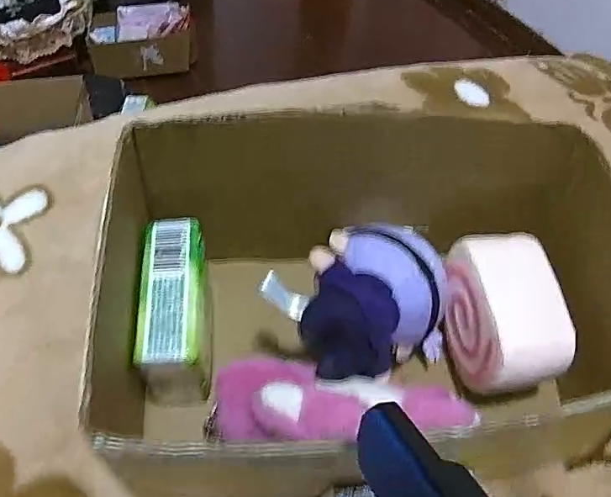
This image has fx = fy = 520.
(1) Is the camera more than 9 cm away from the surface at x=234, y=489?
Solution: Yep.
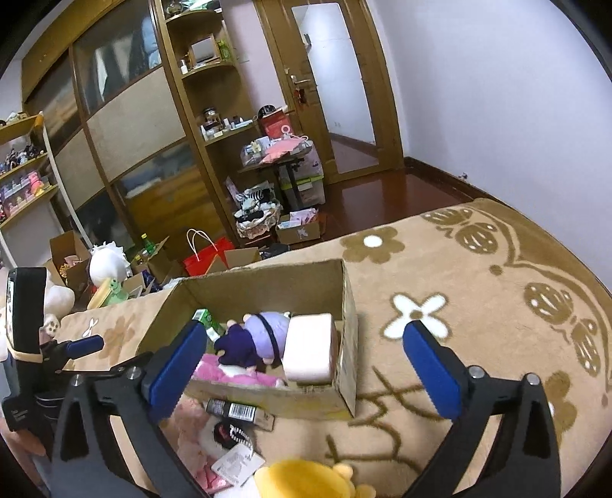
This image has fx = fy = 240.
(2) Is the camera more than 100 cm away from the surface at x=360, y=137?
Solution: Yep.
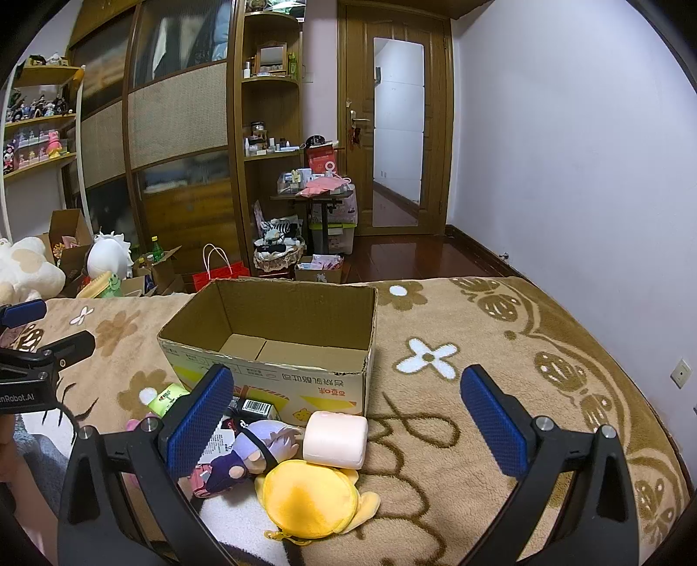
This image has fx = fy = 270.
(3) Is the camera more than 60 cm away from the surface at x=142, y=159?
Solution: Yep.
